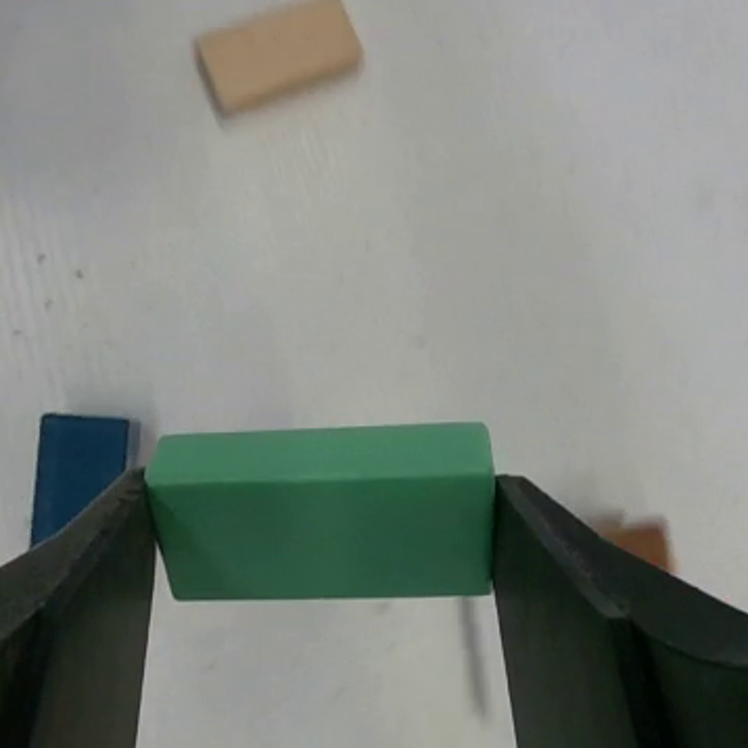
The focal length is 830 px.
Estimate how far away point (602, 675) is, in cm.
8.3
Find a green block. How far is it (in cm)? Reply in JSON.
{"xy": [335, 512], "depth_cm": 13.2}
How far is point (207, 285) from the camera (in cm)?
31.0
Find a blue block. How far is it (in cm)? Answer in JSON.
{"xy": [84, 454], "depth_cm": 27.8}
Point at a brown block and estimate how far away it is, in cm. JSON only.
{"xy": [297, 47], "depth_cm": 31.6}
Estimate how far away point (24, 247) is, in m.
0.308
